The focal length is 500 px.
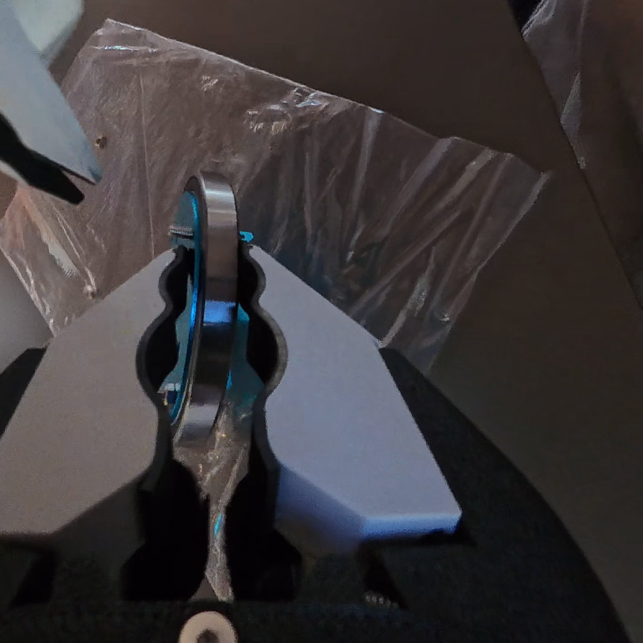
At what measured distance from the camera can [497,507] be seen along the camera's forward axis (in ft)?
0.24

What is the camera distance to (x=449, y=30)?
0.18m

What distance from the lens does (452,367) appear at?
6.35 inches

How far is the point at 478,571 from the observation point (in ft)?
0.22

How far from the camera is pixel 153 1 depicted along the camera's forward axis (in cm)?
27.6

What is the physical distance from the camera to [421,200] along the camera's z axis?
175mm

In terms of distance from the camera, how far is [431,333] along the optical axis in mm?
166

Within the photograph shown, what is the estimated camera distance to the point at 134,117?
0.26 m

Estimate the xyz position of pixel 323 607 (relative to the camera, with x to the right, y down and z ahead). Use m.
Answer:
(-0.001, 0.030, 0.055)

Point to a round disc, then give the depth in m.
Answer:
[217,220], 0.134 m

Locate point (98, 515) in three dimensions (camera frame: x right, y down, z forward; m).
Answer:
(-0.030, 0.026, 0.062)

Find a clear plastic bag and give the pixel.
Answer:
(332, 169)
